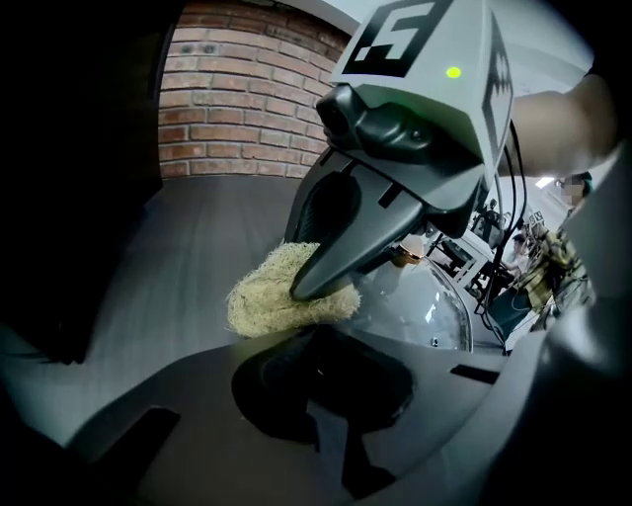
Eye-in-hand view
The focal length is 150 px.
### Which sits further from the lens, the tan knob at pixel x=408, y=255 or the spot at pixel x=217, y=239?
The farther one is the spot at pixel x=217, y=239.

### What depth would a depth sensor at the camera report for the lid at pixel x=424, y=305? No need to be exact.
That's 17 cm.

### Tell which is farther away: the spot at pixel x=317, y=326 or the spot at pixel x=266, y=232.
The more distant is the spot at pixel x=266, y=232.

### Estimate depth: the spot at pixel x=434, y=332. No need to be exact.
Around 14 cm.

### What distance separates the spot at pixel x=200, y=247 from the camera? No need to be exact.
I'd estimate 17 cm.

### In this picture, how far from the camera is the spot at pixel x=342, y=135? No need to be exact.
The depth is 10 cm.

### Estimate the distance from the camera to the spot at pixel x=184, y=222. No need to be exact.
About 20 cm from the camera.

